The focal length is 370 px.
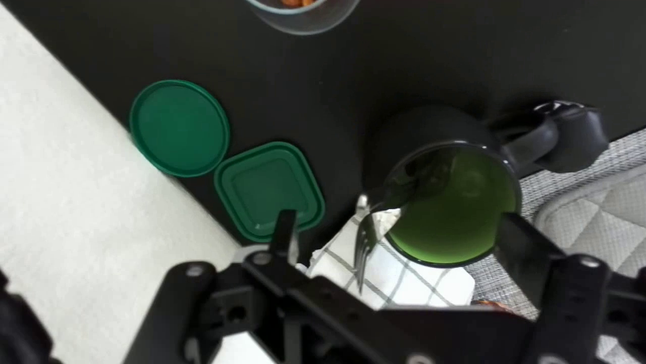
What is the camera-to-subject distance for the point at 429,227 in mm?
266

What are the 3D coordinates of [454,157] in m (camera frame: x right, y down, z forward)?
(0.108, -0.022, 0.309)

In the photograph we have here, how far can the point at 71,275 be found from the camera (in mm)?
220

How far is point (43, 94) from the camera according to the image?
11.16 inches

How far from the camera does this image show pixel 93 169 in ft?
0.920

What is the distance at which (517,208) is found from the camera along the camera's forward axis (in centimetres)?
22.6

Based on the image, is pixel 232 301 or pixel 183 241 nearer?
pixel 232 301

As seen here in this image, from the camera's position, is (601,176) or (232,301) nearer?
(232,301)

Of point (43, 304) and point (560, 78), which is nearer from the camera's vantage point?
point (43, 304)

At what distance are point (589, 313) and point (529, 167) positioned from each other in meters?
0.268

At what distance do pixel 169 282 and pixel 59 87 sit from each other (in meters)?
0.285

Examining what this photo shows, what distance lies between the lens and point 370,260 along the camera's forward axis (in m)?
0.327

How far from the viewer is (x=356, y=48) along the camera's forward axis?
0.975 feet

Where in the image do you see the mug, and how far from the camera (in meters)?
(449,225), 0.265 meters

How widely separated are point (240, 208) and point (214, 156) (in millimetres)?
55

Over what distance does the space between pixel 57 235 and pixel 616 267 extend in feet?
1.479

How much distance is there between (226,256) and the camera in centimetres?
35.2

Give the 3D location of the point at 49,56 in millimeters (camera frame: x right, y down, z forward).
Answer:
(-233, -107, 313)
